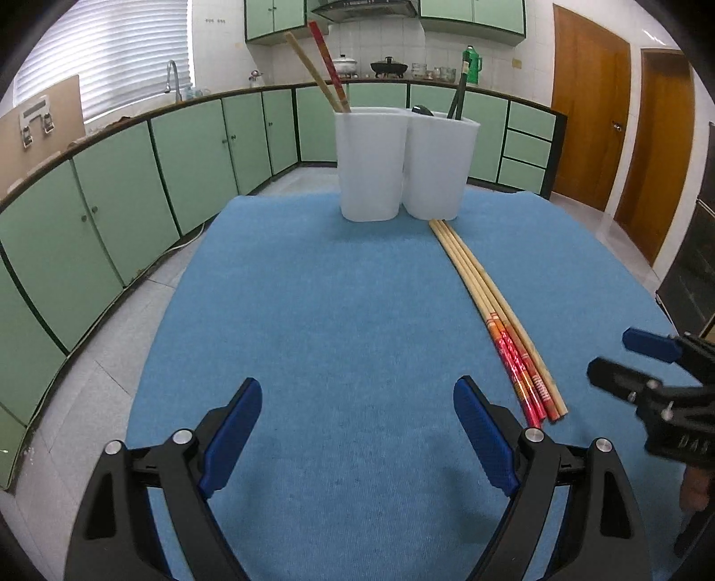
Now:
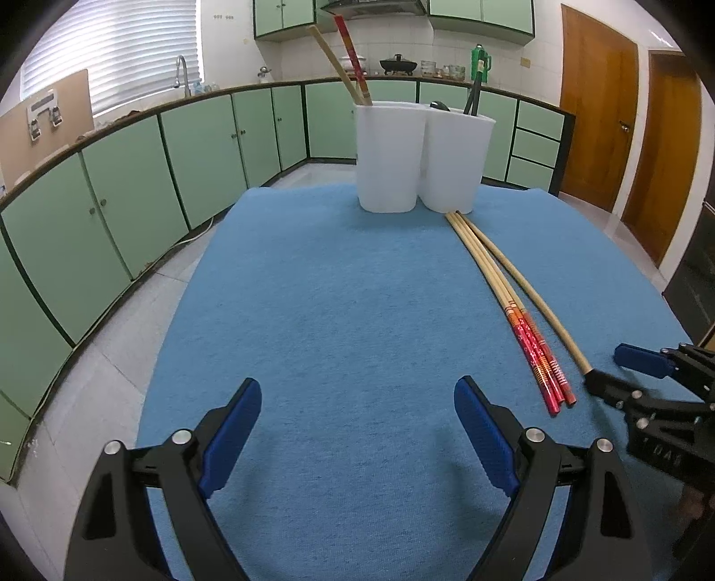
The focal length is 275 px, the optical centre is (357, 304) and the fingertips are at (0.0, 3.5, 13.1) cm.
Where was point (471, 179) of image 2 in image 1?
[455, 185]
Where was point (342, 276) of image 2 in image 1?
[322, 289]
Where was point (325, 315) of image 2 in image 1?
[303, 331]
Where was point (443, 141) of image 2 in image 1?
[426, 147]
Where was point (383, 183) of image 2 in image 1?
[364, 191]
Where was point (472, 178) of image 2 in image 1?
[455, 184]
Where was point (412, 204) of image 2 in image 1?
[394, 211]
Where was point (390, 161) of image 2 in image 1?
[371, 168]
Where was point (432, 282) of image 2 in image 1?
[413, 294]
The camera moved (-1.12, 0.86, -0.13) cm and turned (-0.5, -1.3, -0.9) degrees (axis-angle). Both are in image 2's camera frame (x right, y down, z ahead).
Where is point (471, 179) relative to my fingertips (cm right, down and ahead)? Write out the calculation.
Match in image 1: (455, 185)
Lens distortion: too large to triangulate
Depth by eye ≈ 26.4 cm
Right of the camera ≈ 12.7 cm
Down from the camera ≈ -13.8 cm
Offset = (right, down, depth) − fingertips = (12.7, -13.8, 26.4) − (0.0, 3.5, 13.1) = (12.7, -17.3, 13.3) cm
Between the fingers? no
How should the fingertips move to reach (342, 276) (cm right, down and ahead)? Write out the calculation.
Match in image 1: (322, 289)
Lens distortion: too large to triangulate
Depth by eye ≈ 21.7 cm
Right of the camera = (x − centre x) × depth / focal length = (342 − 357) × 21.7 / 275 = -1.2 cm
Down from the camera = (y − centre y) × depth / focal length = (276 − 304) × 21.7 / 275 = -2.2 cm
Offset = (right, down, depth) − fingertips = (-1.2, -2.2, 21.7) − (0.0, 3.5, 13.1) = (-1.2, -5.7, 8.6) cm
Between the fingers? no
